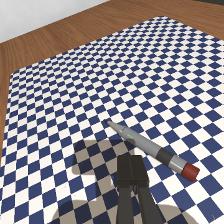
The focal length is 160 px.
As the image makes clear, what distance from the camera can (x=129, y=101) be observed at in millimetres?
216

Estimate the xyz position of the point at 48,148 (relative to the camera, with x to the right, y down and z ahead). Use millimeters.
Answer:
(-76, 44, 194)

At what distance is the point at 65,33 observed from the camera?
1.428 ft

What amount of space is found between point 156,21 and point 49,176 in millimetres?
379

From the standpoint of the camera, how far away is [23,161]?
18.9cm

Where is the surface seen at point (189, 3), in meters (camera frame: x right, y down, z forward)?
(0.196, -0.271, 0.393)

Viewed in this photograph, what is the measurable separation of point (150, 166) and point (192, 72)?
154 mm

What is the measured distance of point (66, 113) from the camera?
22.6cm

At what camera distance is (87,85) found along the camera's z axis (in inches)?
10.21

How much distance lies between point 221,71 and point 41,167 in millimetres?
261

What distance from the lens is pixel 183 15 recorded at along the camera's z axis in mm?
358

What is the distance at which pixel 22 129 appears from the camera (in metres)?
0.224

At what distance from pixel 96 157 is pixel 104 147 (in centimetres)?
1.4

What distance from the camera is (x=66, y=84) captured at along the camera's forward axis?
0.273 metres

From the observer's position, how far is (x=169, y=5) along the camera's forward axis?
41.5cm

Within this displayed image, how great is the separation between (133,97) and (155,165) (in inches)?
3.86

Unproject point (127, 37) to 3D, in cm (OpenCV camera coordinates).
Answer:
(3.4, -16.2, 34.4)
